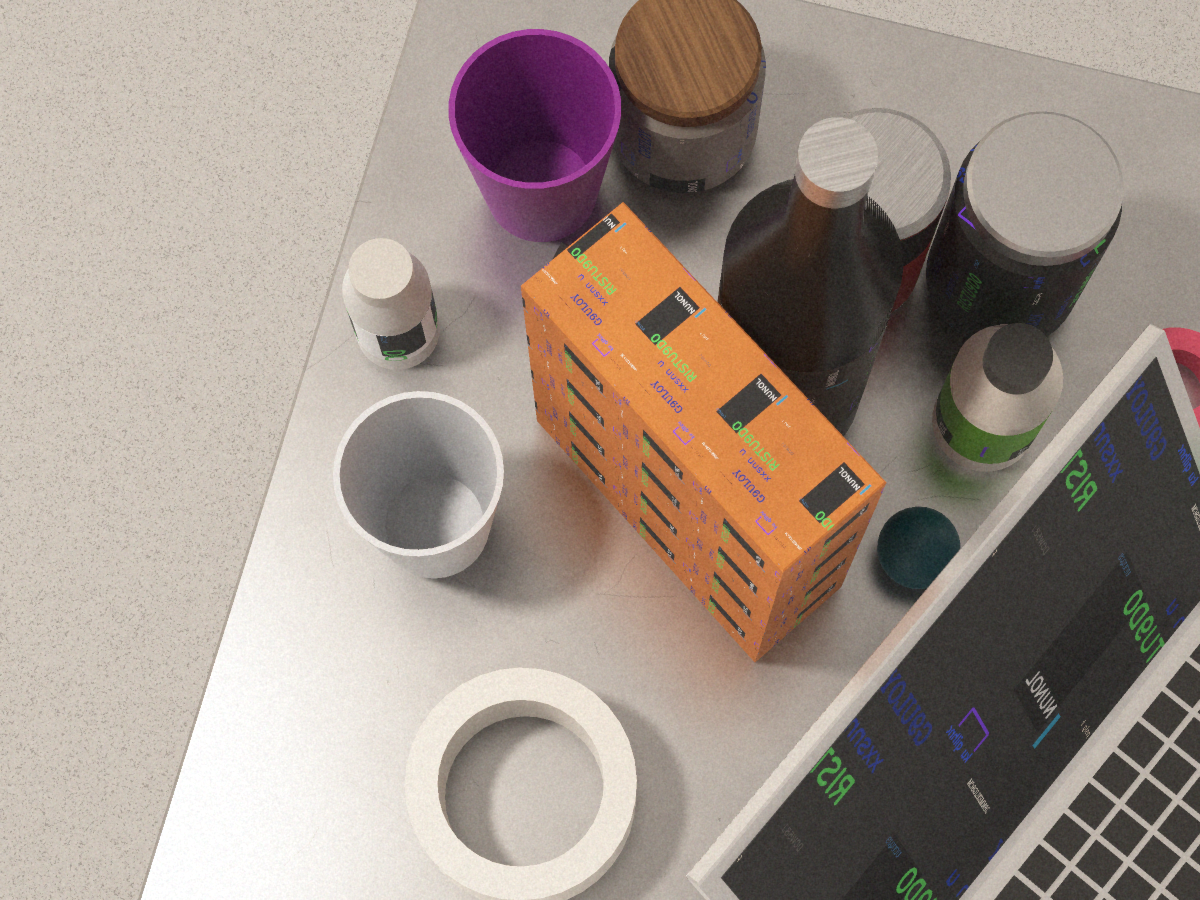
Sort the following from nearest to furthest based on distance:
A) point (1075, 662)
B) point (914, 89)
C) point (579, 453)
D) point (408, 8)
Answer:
point (1075, 662) → point (579, 453) → point (914, 89) → point (408, 8)

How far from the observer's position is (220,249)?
2023mm

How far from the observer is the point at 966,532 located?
1.142 meters

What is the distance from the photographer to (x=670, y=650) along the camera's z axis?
1.128m

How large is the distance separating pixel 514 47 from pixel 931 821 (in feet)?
1.348

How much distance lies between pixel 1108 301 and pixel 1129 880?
0.290 meters

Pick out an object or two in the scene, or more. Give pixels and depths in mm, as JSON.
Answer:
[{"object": "cup", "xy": [536, 129], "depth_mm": 1185}]

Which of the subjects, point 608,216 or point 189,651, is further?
point 189,651

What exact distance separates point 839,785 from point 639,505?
186 mm

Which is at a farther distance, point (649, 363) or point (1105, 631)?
point (1105, 631)

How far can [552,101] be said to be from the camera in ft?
3.801

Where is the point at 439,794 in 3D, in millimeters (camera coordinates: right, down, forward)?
(-74, 158, 1070)

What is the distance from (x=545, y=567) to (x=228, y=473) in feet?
2.882

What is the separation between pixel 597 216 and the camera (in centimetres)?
118.8

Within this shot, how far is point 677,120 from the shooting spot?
110.6 cm

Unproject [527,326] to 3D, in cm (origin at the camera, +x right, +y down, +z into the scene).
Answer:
(-3.2, -5.4, 101.3)

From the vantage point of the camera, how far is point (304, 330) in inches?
78.83

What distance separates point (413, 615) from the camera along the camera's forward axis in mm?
1133
